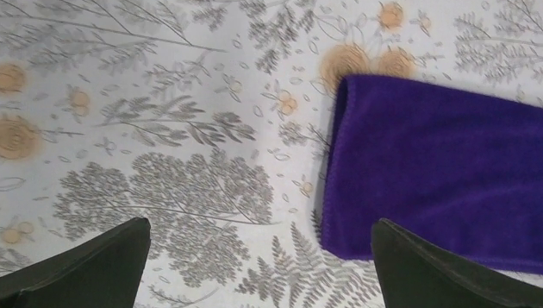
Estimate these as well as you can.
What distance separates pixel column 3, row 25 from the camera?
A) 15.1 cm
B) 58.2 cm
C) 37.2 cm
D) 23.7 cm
D
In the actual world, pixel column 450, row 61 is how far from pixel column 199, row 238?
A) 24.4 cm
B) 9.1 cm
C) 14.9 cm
A
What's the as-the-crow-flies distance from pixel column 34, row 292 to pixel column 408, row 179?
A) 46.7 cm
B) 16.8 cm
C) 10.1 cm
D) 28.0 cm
D
